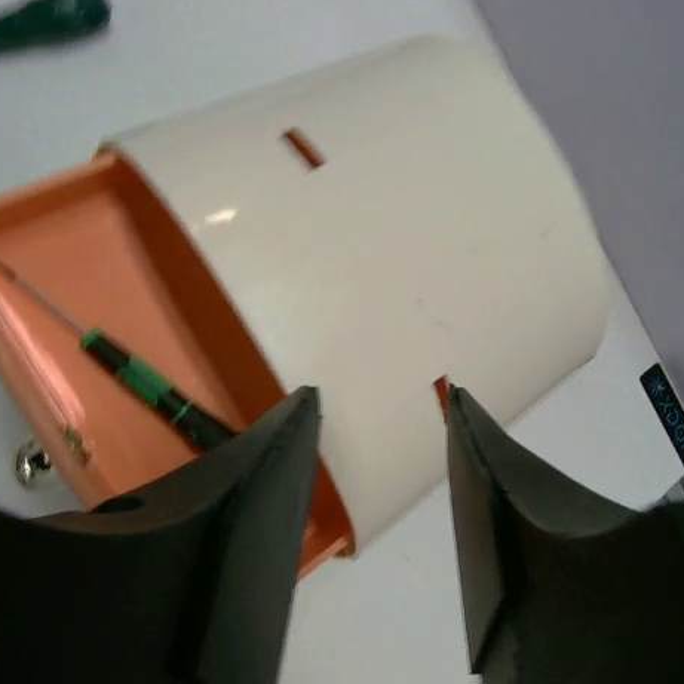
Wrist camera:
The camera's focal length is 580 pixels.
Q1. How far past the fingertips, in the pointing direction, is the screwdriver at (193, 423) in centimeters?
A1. Close to 4.6 cm.

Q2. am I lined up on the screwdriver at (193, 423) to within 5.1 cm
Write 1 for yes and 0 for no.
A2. 0

